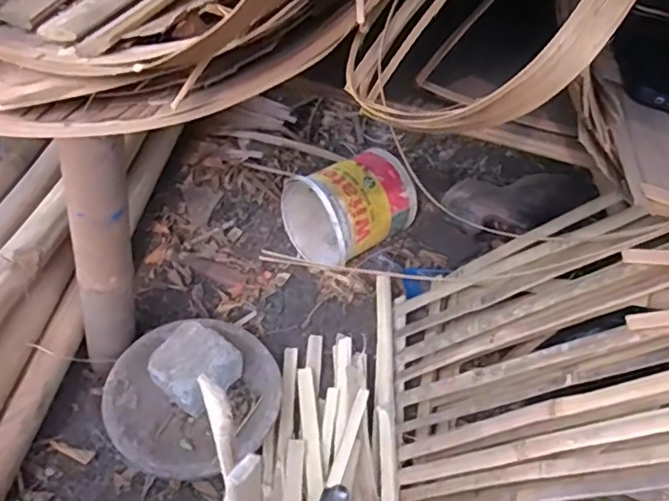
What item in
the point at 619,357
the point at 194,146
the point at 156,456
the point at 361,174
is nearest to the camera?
the point at 619,357

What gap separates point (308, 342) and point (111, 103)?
70.4cm

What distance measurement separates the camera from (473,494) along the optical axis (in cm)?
77.3

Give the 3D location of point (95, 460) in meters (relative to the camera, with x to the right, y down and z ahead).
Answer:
(-0.341, 0.300, 0.859)

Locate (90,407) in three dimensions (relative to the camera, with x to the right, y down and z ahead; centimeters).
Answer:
(-36.9, 23.8, 90.9)

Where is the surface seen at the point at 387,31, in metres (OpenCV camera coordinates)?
(0.026, -0.108, 0.296)

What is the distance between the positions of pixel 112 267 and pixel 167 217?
1.268 feet

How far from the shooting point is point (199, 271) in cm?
108.6

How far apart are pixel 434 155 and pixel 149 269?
689 mm

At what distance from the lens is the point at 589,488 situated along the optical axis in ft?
2.114

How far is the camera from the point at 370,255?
1.129 m

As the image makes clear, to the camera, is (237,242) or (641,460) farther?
(237,242)

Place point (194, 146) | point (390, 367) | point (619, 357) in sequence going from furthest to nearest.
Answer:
1. point (194, 146)
2. point (390, 367)
3. point (619, 357)

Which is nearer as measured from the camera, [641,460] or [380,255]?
[641,460]

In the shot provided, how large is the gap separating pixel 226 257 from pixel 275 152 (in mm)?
302

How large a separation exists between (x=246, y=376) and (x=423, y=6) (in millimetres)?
717

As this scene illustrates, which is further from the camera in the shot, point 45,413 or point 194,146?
point 194,146

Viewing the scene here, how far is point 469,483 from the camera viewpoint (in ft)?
2.500

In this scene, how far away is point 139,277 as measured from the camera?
1069mm

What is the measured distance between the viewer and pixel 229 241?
1143mm

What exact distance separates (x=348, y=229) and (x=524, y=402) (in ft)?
1.330

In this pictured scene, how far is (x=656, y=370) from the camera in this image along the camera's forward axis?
66.4 centimetres

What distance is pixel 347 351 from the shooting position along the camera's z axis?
993 mm
